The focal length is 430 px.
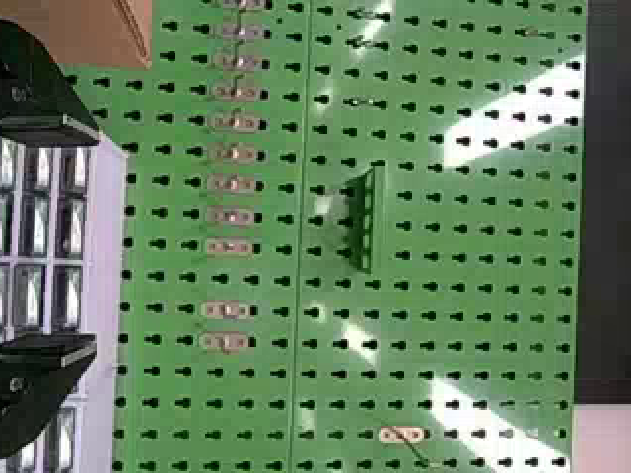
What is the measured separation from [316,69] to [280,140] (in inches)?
5.25

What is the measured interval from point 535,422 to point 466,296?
251 mm

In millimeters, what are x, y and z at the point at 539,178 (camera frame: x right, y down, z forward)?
(380, -99, 757)

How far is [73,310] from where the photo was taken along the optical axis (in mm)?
479

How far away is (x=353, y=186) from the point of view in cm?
69.5

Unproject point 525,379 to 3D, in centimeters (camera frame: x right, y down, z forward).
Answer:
(35.2, 24.1, 74.2)

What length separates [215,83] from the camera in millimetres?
662

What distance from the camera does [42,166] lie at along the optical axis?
0.475 metres

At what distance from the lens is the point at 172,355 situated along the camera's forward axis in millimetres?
637

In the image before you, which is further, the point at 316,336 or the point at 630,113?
the point at 630,113

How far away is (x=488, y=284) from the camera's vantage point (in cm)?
73.6

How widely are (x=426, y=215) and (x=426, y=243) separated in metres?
0.045

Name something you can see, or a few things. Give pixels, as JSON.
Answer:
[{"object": "box", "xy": [105, 30]}]

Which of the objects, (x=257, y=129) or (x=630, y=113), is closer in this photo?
(x=257, y=129)

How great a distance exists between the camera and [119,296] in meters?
0.619

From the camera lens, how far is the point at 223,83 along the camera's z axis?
664mm

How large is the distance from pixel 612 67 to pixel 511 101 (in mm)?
1184

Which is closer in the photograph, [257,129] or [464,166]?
[257,129]
